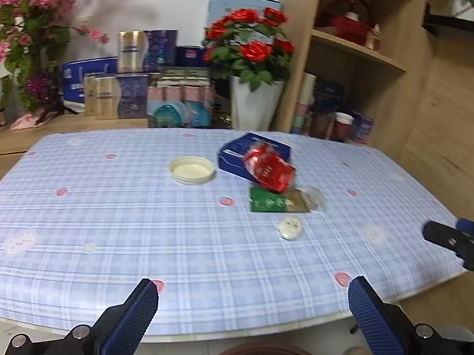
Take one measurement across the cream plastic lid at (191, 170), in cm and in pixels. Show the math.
Real size ≈ 9.5 cm
Edge pixels: (169, 170), (215, 170)
Apparent size = 215 - 169 = 46 px
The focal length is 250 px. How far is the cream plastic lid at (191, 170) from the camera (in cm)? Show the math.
Distance from the camera = focal length * real size / apparent size = 250 * 9.5 / 46 = 51.6 cm
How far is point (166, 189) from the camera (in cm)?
44.3
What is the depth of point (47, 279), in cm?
23.9
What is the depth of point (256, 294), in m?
0.298
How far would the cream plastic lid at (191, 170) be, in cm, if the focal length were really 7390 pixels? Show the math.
Distance from the camera = focal length * real size / apparent size = 7390 * 9.5 / 46 = 1526.2 cm
